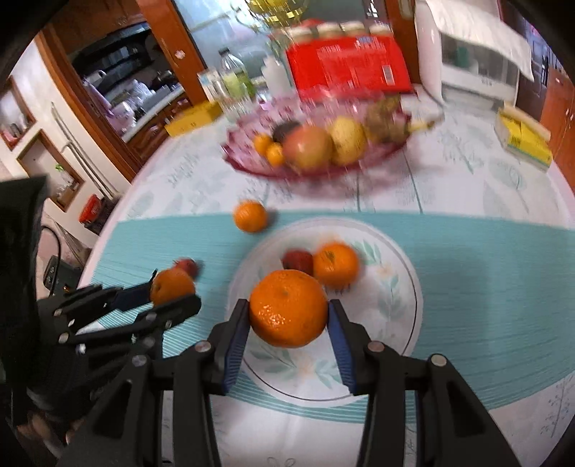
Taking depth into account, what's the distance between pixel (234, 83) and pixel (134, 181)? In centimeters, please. Around 40.7 cm.
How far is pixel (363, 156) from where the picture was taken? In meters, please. Around 0.263 m.
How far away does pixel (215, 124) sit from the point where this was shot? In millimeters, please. Around 527 mm.
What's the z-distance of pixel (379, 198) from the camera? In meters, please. Around 0.255 m.
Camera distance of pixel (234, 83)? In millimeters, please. Around 481 mm.
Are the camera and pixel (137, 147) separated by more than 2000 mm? No.
